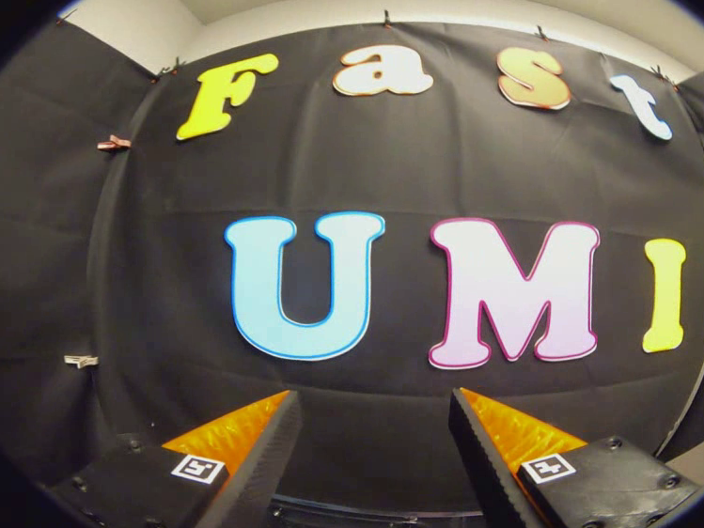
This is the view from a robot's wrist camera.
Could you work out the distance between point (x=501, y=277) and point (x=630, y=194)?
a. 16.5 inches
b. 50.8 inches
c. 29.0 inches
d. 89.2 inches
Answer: a
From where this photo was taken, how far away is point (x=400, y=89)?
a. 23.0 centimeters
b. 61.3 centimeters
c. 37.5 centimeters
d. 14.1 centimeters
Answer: b
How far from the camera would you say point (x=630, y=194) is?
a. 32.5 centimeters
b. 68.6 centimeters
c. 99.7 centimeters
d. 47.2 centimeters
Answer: d
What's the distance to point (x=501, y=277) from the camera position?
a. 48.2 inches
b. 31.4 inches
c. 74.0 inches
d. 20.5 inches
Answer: d
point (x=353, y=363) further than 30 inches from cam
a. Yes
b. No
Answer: b
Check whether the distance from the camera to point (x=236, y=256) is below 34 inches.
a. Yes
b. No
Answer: a
